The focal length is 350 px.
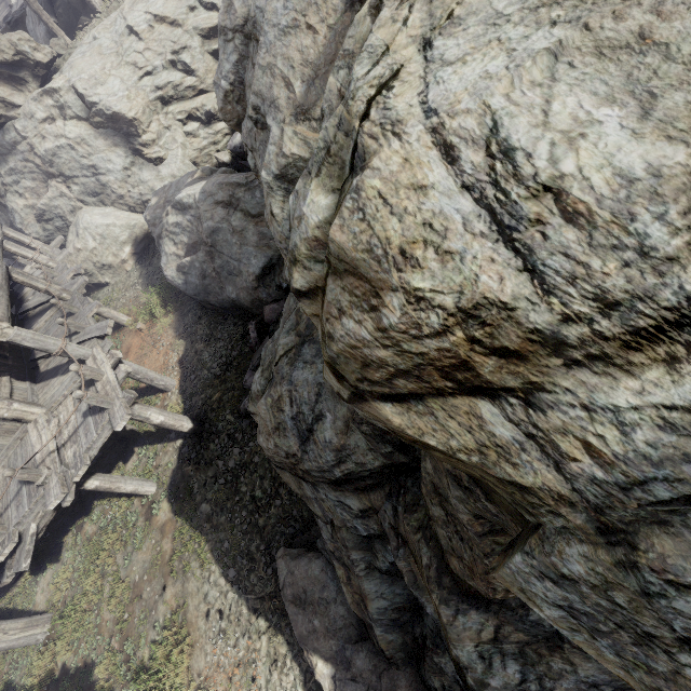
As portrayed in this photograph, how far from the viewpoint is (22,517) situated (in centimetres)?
786

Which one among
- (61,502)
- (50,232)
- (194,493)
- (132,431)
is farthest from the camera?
(50,232)

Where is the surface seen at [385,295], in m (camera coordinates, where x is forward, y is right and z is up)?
(1.23, 0.14, 0.18)

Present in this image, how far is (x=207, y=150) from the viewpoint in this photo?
14992 millimetres

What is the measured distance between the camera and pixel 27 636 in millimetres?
9336

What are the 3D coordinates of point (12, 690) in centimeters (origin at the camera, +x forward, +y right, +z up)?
(949, -915, -948)

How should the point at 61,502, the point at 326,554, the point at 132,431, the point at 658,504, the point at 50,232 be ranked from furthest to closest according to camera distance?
the point at 50,232 > the point at 132,431 > the point at 61,502 > the point at 326,554 > the point at 658,504

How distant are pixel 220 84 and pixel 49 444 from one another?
8946 millimetres

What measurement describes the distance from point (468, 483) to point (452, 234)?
1843 millimetres

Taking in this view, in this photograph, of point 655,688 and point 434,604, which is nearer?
point 655,688

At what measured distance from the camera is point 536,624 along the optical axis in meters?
2.88

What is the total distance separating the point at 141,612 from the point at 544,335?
1150 centimetres

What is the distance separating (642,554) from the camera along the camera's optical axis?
3.87 ft

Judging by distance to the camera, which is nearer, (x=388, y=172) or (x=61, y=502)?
(x=388, y=172)

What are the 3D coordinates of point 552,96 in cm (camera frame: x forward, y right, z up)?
(96, 57, 69)

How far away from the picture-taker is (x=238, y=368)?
33.7 feet

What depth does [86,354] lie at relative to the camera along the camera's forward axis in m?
9.37

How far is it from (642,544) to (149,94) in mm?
18612

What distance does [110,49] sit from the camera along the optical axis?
13.5 metres

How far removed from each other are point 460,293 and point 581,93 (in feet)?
2.00

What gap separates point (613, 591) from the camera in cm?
127

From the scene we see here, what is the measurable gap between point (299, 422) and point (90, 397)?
18.2ft
